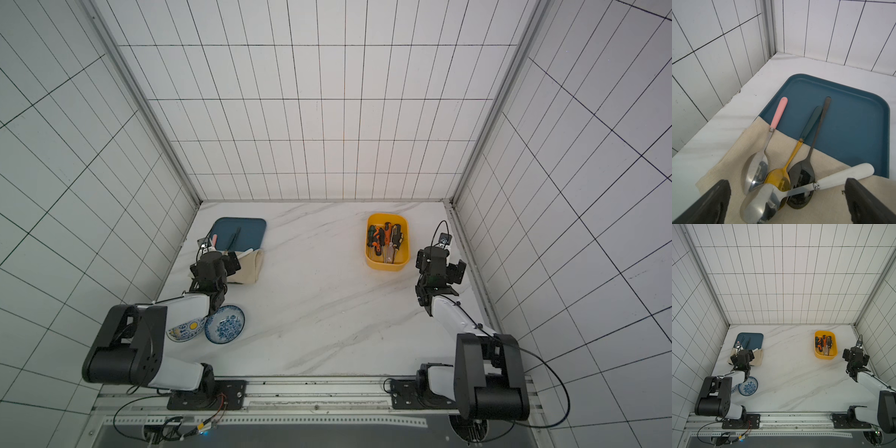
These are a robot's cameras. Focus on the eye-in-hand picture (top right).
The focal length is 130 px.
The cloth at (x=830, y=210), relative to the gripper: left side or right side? right
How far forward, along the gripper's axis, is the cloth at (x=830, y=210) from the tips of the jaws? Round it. 3 cm
